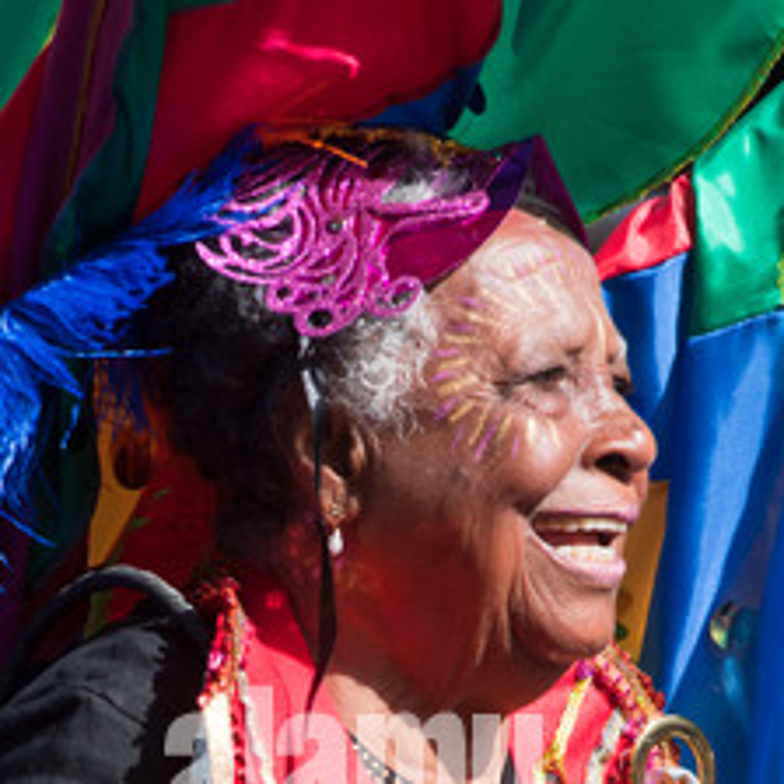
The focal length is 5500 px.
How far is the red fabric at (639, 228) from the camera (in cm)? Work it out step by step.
Endpoints: (598, 272), (694, 204)
Physical size ≈ 12.0 cm
Size in the image = √((694 − 598)² + (272 − 204)²) = 118 px
Distance from the camera = focal length × physical size / size in the image = 5500 × 12.0 / 118 = 559.3 cm
